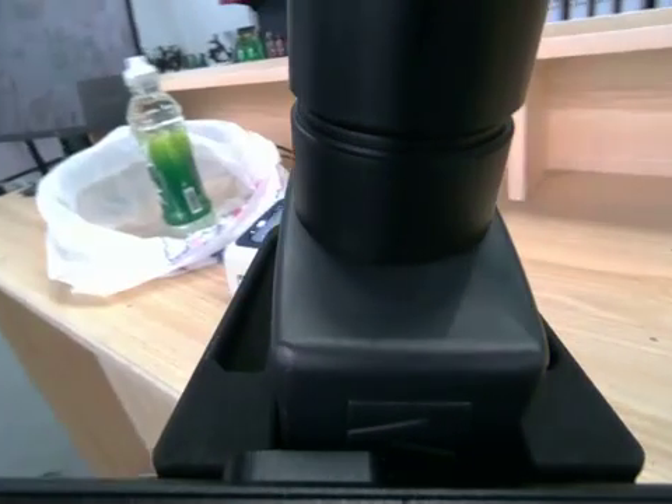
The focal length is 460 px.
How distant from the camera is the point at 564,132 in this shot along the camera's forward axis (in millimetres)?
540

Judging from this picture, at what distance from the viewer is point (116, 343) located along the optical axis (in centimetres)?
43.7

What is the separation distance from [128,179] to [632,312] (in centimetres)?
62.6

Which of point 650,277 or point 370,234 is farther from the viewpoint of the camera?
point 650,277

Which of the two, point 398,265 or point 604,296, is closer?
point 398,265

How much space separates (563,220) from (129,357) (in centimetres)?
43.6

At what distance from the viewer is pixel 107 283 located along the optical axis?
503mm

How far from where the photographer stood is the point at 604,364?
0.979ft

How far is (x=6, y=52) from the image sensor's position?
37.41 inches

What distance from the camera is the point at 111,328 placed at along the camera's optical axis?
1.518 feet

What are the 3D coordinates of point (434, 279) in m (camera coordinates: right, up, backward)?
(0.015, -0.004, -0.071)

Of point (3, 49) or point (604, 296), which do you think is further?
point (3, 49)

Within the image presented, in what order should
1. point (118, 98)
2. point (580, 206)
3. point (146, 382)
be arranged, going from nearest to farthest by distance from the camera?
point (146, 382) → point (580, 206) → point (118, 98)

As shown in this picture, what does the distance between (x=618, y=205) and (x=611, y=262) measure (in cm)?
11.0

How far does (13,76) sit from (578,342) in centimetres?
114.6

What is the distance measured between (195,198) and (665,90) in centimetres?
54.9

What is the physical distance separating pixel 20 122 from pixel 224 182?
63.9cm

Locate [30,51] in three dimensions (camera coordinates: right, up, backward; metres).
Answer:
(-0.619, 0.408, -0.929)

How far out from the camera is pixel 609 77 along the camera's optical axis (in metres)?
0.484

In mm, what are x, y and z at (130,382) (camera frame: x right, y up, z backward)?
(-190, -122, -425)

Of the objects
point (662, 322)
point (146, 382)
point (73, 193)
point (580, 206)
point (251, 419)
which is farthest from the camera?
point (73, 193)

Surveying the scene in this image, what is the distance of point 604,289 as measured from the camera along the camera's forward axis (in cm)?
36.1

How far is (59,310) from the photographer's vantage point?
1.713 feet
